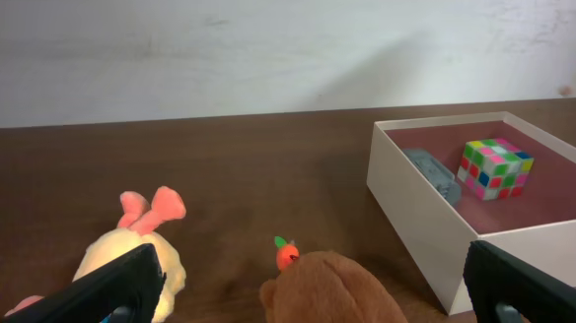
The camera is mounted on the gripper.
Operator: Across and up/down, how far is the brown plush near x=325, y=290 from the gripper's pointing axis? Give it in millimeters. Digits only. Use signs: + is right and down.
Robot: (6, 86)
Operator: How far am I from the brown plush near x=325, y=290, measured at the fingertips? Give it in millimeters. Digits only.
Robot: 106
